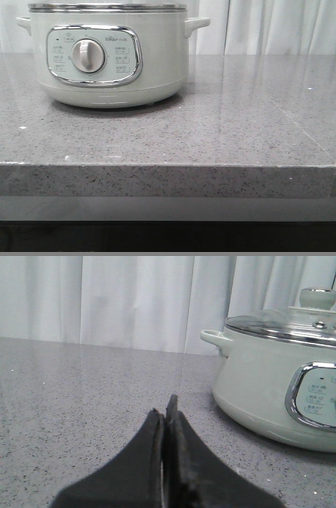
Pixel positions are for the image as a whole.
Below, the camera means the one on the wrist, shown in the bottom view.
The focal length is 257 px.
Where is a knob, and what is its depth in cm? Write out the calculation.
Pixel: (317, 297)
Edge pixels: (317, 308), (318, 288)
Span in pixels = sqrt((318 - 317)^2 + (308 - 288)^2) = 20 px
Real span: about 2.7 cm
Depth = focal length * real span / span in pixels = 257 * 2.7 / 20 = 34.7 cm
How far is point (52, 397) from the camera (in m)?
0.405
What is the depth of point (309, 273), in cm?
69.4
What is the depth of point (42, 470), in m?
0.245
